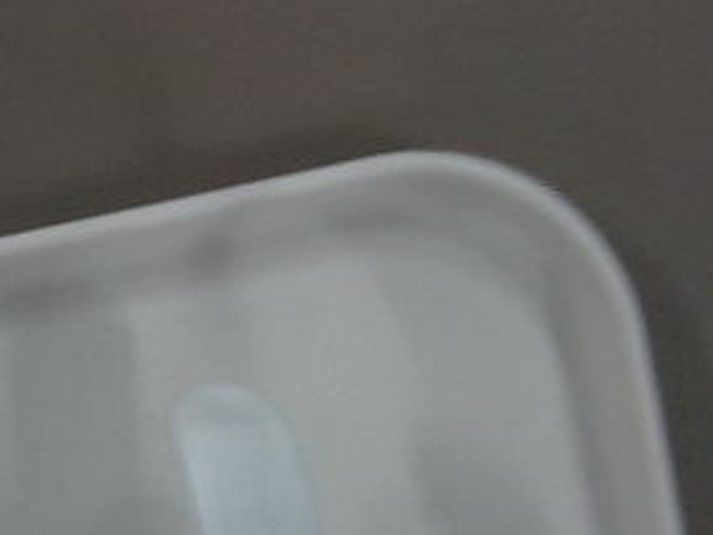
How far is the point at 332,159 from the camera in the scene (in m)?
0.223

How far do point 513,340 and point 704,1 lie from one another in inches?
2.91

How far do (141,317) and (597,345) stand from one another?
8.4cm

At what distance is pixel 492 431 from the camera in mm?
224

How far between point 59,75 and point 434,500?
0.345ft

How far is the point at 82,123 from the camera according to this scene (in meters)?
0.217

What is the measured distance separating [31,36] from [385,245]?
0.252ft

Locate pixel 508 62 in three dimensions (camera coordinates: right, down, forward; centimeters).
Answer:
(2.8, -3.9, 22.7)

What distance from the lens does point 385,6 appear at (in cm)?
22.5

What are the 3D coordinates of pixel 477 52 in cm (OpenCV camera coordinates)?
(2.3, -4.1, 22.7)

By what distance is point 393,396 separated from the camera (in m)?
0.221

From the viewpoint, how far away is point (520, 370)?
0.738 feet

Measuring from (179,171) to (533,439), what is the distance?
8.2 centimetres

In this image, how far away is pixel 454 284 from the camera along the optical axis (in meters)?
0.224

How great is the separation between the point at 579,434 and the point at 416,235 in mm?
47

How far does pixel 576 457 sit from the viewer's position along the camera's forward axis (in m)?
0.225

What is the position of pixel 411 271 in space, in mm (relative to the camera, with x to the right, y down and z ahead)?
(10, 1, 223)

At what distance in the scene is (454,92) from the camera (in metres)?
0.226
